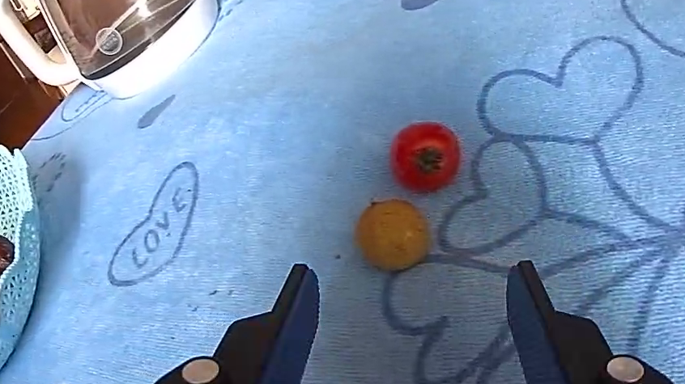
Suppose a detector swapped the horizontal pixel positions of the dark brown fruit @ column 1, row 251 and the red fruit @ column 423, row 152, with x growing rightward. Would the x-value it gives the red fruit @ column 423, row 152 be too large or too small?

Too small.

Turning the picture a quarter turn clockwise, is the dark brown fruit @ column 1, row 251 then below or above the red fruit @ column 423, row 152?

Above.

